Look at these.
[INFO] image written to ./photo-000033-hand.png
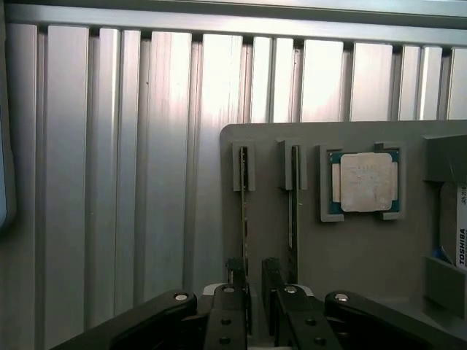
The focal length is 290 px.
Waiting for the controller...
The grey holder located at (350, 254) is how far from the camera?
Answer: around 225 millimeters
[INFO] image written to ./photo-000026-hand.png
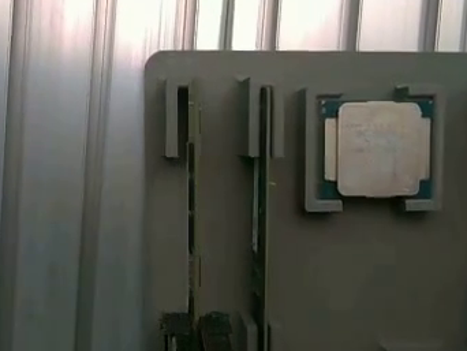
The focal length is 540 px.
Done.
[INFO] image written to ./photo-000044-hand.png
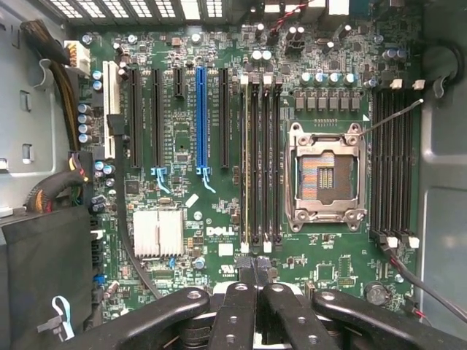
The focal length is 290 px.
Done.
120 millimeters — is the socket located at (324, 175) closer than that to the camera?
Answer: nope
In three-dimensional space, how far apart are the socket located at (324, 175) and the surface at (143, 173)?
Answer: around 171 millimeters
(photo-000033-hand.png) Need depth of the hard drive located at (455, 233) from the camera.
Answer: around 203 millimeters
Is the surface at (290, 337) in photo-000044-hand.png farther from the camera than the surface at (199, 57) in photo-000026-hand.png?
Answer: nope
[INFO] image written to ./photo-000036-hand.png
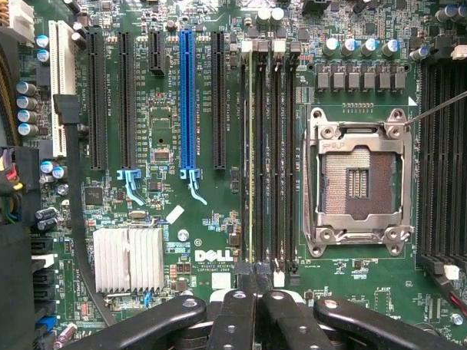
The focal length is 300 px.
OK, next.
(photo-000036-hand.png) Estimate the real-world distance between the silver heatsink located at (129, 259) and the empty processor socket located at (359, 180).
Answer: around 168 millimeters
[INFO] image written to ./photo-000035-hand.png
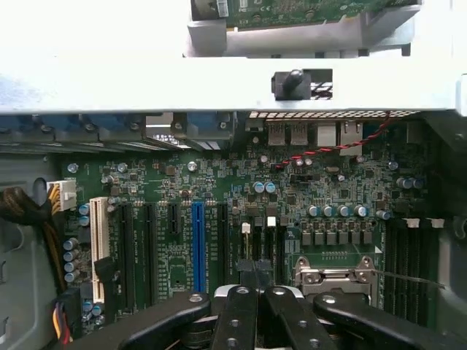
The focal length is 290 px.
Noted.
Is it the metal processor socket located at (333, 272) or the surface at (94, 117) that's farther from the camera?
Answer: the metal processor socket located at (333, 272)
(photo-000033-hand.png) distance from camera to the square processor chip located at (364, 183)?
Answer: around 210 millimeters
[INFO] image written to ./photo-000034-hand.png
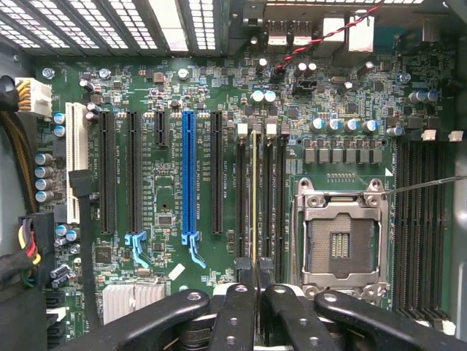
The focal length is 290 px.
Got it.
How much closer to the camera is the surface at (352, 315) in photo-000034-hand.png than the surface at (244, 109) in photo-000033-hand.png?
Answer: 137 millimeters
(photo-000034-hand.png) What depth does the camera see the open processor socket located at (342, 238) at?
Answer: around 224 millimeters
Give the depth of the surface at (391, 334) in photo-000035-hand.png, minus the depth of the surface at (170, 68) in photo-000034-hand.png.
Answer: -138 millimeters
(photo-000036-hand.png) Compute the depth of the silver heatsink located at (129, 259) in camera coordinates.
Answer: around 202 millimeters
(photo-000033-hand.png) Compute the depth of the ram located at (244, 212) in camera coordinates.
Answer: around 207 millimeters
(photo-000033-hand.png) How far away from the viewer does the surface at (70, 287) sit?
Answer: around 230 millimeters
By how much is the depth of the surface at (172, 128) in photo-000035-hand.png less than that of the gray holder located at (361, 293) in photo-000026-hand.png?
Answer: 139 millimeters
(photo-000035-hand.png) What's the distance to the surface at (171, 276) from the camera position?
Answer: around 249 millimeters
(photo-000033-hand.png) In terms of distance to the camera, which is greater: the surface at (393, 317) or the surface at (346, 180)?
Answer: the surface at (346, 180)
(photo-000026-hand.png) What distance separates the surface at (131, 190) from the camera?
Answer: around 258 millimeters
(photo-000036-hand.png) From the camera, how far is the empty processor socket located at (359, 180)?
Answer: around 211 millimeters
